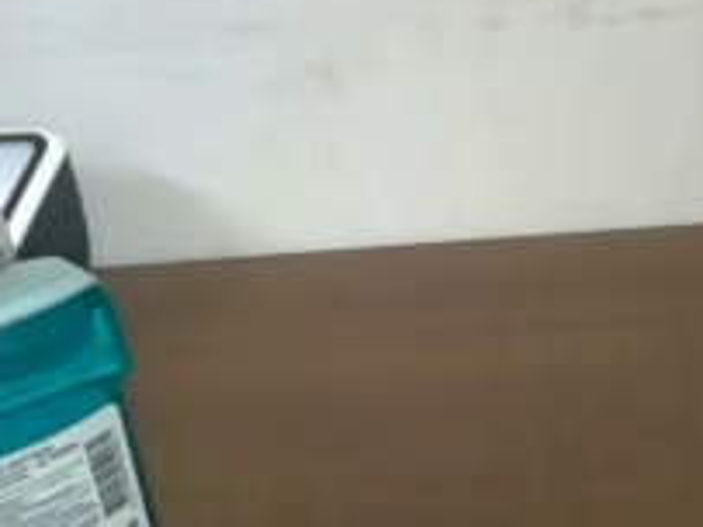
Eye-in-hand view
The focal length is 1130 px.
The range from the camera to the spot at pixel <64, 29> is 0.61 m.
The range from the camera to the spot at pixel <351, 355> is 0.52 m.
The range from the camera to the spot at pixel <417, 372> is 0.50 m.
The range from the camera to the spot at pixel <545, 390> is 0.48 m.
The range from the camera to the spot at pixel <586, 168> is 0.61 m.
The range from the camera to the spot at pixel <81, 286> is 0.30 m.
